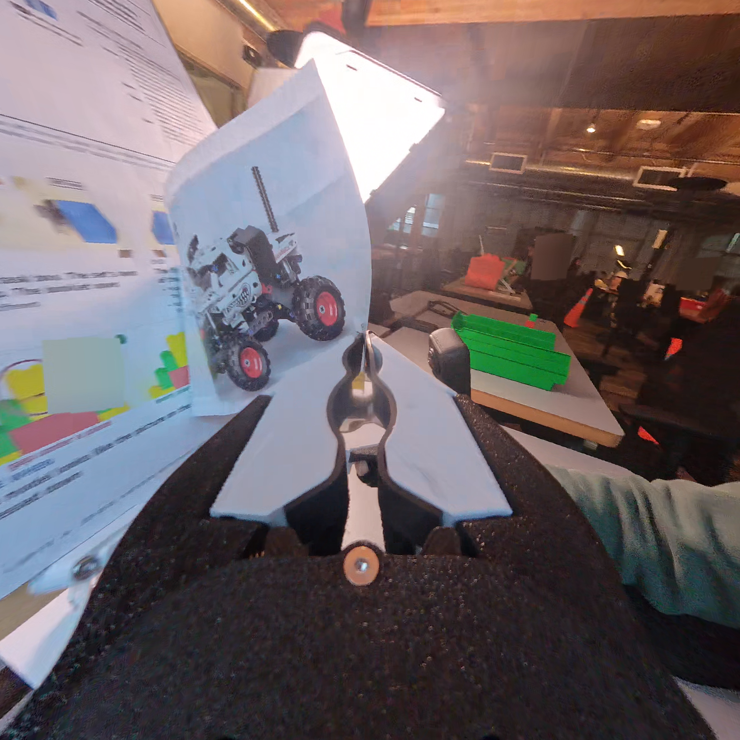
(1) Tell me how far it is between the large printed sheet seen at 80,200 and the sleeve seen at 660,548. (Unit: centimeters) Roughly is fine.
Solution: roughly 60cm
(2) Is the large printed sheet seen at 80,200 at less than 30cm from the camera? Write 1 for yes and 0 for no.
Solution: 1
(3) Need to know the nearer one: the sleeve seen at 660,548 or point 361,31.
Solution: Going with the sleeve seen at 660,548.
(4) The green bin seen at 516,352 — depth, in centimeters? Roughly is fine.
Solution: It's 75cm away.
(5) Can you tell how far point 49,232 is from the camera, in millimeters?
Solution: 179mm, roughly.
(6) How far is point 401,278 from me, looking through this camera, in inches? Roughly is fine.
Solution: Maybe 182in.
